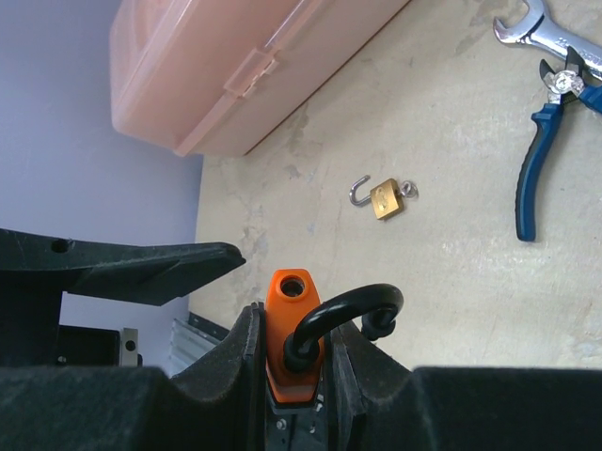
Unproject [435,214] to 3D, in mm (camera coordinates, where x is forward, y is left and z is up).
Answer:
(407, -135, 11)

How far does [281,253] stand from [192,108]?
0.230m

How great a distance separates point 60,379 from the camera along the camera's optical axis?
3.4 cm

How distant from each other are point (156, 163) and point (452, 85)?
1.866ft

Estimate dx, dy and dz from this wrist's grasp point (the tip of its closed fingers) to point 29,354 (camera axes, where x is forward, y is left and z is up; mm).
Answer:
(32, 119, -29)

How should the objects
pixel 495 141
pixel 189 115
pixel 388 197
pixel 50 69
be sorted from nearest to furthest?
pixel 495 141, pixel 388 197, pixel 189 115, pixel 50 69

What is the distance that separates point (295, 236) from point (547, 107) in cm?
34.0

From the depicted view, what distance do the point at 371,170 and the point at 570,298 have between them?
241mm

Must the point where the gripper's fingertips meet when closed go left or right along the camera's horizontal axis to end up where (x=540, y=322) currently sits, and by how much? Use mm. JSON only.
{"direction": "right", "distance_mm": 195}

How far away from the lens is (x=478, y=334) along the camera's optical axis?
363mm

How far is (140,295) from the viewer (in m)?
0.208

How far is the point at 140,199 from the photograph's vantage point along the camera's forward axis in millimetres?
764

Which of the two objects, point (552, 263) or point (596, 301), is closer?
point (596, 301)

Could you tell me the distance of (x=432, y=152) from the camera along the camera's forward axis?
16.43 inches

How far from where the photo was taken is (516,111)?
356mm

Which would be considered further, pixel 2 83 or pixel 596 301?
pixel 2 83

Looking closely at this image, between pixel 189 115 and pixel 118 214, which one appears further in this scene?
pixel 118 214

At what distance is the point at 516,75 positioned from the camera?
35.9 cm

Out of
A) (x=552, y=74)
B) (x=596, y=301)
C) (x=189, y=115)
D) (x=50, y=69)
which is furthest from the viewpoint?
(x=50, y=69)

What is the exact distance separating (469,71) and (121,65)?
0.429 metres

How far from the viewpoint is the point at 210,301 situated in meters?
0.739

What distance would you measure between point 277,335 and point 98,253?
0.349 ft

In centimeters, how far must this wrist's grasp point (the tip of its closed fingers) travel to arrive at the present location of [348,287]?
34.8

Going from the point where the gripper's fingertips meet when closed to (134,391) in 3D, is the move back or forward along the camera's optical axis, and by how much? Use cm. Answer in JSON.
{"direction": "back", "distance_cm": 11.5}

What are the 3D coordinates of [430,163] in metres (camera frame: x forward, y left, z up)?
(0.417, -0.132, 0.064)

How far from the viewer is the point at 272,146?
63.3 cm

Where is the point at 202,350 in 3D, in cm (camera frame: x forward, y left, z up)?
(73.3, 17.7, -22.6)
